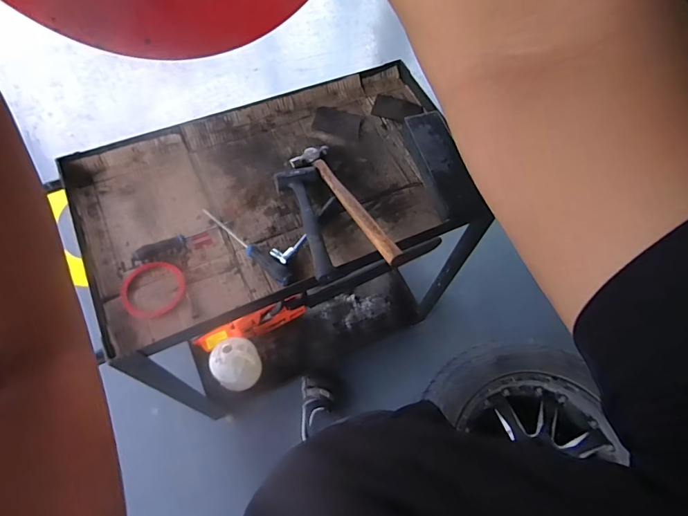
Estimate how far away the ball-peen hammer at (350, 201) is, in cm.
84.6
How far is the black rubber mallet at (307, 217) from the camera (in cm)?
83.5
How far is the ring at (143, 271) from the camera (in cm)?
77.2
